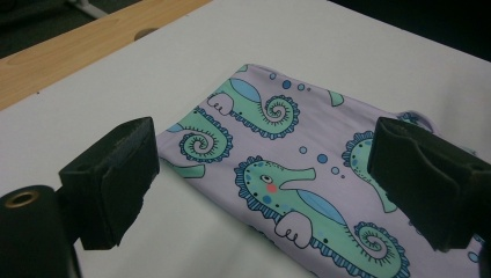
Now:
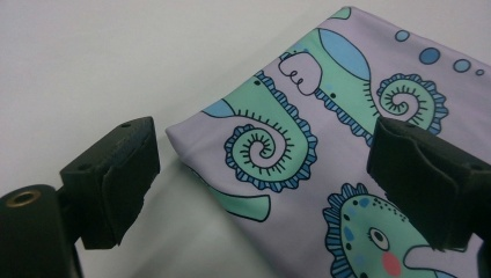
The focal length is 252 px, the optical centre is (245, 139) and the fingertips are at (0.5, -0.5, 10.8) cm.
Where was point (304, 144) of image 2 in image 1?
[225, 140]
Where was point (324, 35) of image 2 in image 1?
[234, 81]
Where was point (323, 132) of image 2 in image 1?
[236, 133]
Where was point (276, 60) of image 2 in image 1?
[206, 99]
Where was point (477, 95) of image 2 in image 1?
[311, 100]
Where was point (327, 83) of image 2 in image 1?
[236, 107]
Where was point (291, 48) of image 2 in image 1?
[214, 91]
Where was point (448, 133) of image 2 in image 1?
[302, 123]
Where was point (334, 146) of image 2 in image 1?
[242, 139]
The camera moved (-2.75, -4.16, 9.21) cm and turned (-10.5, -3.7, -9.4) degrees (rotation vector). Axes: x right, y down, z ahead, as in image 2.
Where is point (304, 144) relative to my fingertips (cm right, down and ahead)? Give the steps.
In image 1: (225, 140)
Lens distortion: small
Without the rotation = (225, 140) rotated by (10.5, 3.7, 9.4) degrees = (245, 92)
Shift in x = 245 - 304 = -59 px
Pixels from centre = 245 - 245 = 0 px
Depth = (focal length × move right - pixels from centre × move ahead) / shift = (252 × (-2.75) - 0 × 9.21) / (-59) = (-693 - 0) / (-59) = -693 / (-59) = 11.7 cm
Right of the camera = (x - centre x) × depth / focal length = (304 - 245) × 11.7 / 252 = 2.7 cm
Down from the camera = (y - centre y) × depth / focal length = (144 - 139) × 11.7 / 252 = 0.2 cm
From the fingertips = (right, down, depth) - fingertips = (2.7, 0.2, 11.7) - (0.5, -0.5, 10.8) = (2.2, 0.7, 0.9) cm
Is that point where the fingertips would close? maybe
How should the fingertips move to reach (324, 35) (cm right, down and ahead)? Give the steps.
In image 1: (234, 81)
Lens distortion: small
Without the rotation = (234, 81) rotated by (10.5, 3.7, 9.4) degrees = (264, 30)
Shift in x = 264 - 324 = -60 px
Pixels from centre = 264 - 245 = 19 px
Depth = (focal length × move right - pixels from centre × move ahead) / shift = (252 × (-2.75) - 19 × 9.21) / (-60) = (-693 - 174.99) / (-60) = -867.99 / (-60) = 14.5 cm
Right of the camera = (x - centre x) × depth / focal length = (324 - 245) × 14.5 / 252 = 4.5 cm
Down from the camera = (y - centre y) × depth / focal length = (35 - 139) × 14.5 / 252 = -6.0 cm
From the fingertips = (right, down, depth) - fingertips = (4.5, -6.0, 14.5) - (0.5, -0.5, 10.8) = (4.0, -5.5, 3.7) cm
Is that point where the fingertips would close? no
